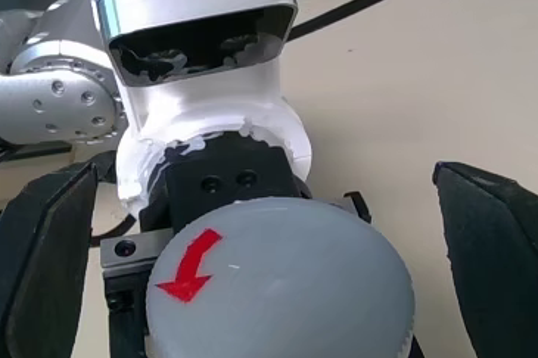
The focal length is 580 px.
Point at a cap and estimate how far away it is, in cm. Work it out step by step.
Position in the image: (280, 298)
Endpoints: (146, 313), (413, 313)
Size in pixels = 413 - 146 = 267 px
Physical size ≈ 4.6 cm
Depth = focal length · physical size / size in pixels = 580 · 4.6 / 267 = 10.0 cm
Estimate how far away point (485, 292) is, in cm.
10.2
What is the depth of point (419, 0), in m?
0.556
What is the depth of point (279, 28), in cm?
14.6
